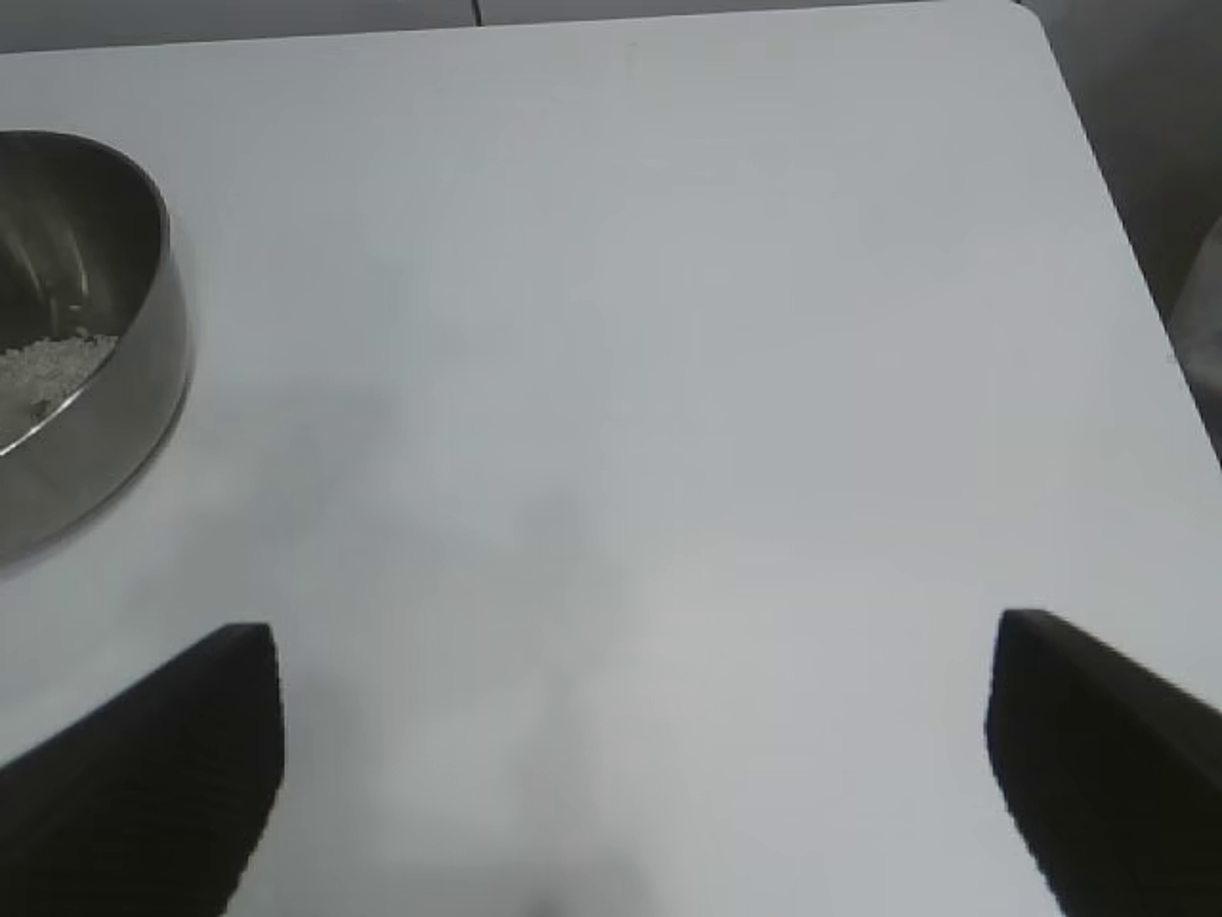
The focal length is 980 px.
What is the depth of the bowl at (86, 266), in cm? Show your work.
Actual size ≈ 15.7 cm
Edge pixels: (94, 142), (94, 509)
Apparent size = 509 - 142 = 367 px
Distance from the camera = focal length * actual size / apparent size = 980 * 15.7 / 367 = 41.9 cm
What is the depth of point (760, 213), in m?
0.501
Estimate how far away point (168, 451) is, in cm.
41.5
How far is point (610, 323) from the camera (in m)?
0.456
